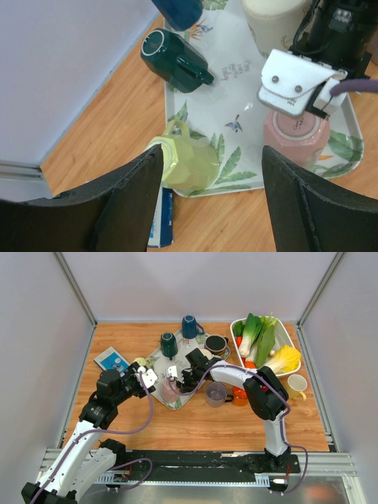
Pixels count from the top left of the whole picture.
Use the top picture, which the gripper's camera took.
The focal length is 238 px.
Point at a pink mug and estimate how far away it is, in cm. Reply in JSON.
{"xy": [297, 132], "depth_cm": 25.3}
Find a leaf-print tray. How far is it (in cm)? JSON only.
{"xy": [224, 99], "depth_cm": 42.8}
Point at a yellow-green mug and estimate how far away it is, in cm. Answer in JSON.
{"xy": [189, 164], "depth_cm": 32.2}
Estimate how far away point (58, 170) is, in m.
0.573
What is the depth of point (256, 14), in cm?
31.6
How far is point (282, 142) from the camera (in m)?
0.257
